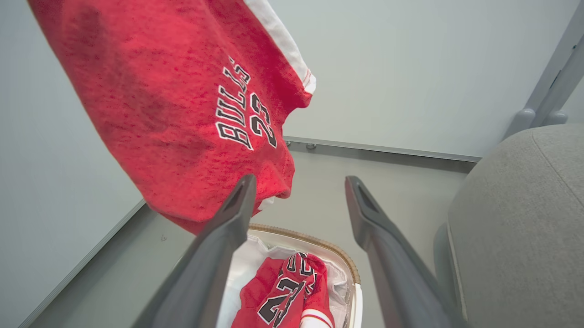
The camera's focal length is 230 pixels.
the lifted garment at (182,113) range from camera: 0.12 m
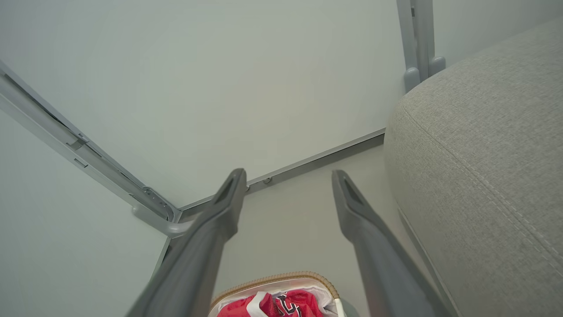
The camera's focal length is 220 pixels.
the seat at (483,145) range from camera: 0.22 m
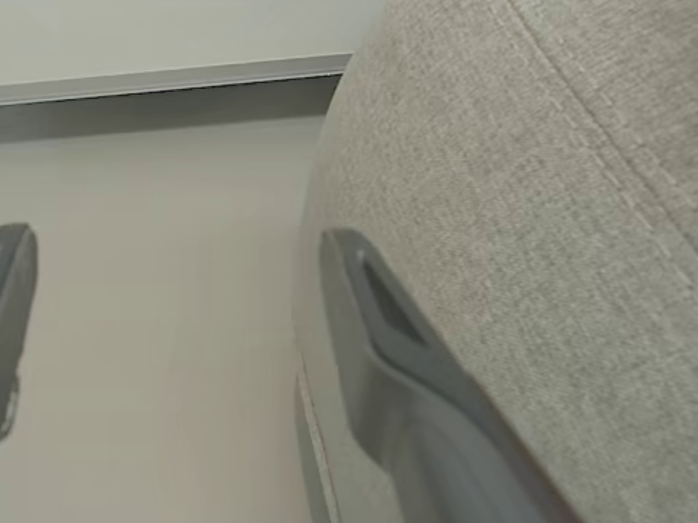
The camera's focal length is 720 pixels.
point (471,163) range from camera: 0.20 m
